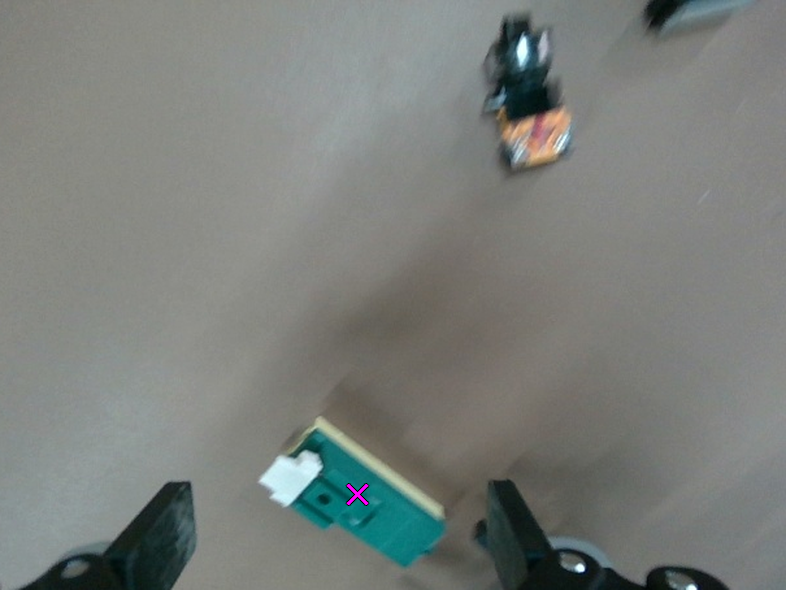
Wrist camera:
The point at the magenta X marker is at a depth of 324 mm.
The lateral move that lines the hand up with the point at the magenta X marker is 2 mm to the right.
